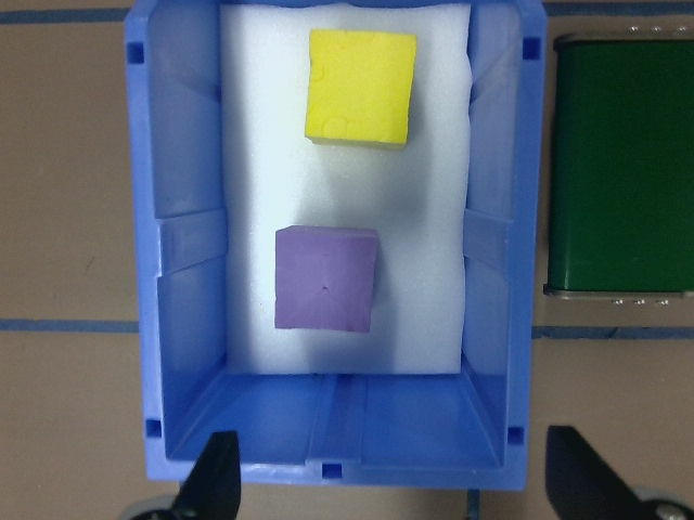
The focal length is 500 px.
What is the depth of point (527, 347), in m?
0.249
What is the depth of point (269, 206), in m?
0.351
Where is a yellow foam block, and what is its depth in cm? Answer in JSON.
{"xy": [360, 87], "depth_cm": 28.1}
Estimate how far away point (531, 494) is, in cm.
40.7
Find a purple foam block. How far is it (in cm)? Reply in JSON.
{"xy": [326, 276], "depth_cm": 29.5}
